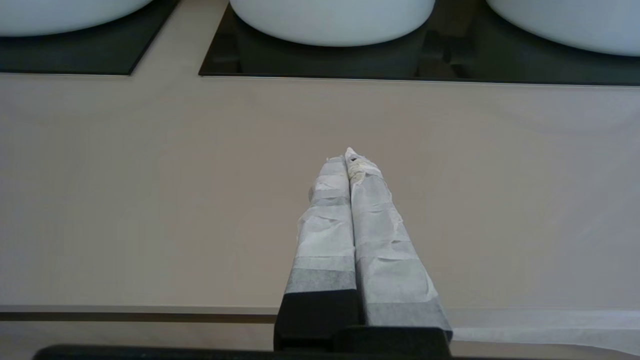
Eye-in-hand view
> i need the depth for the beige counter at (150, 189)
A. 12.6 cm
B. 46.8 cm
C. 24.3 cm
C
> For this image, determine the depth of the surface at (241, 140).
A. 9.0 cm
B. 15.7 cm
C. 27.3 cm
C
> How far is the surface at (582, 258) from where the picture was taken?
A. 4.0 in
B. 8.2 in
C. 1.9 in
B
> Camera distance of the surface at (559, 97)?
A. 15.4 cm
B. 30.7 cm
B
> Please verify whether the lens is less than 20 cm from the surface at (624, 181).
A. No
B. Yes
A
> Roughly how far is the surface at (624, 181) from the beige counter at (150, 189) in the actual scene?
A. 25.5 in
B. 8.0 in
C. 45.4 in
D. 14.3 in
D
